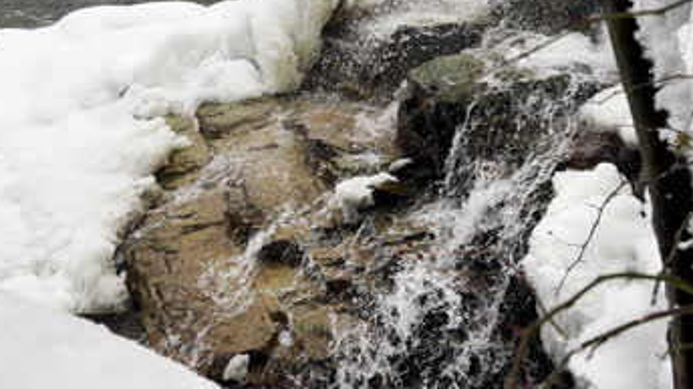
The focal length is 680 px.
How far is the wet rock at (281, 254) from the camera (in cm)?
426.2
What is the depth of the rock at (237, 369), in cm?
370.1
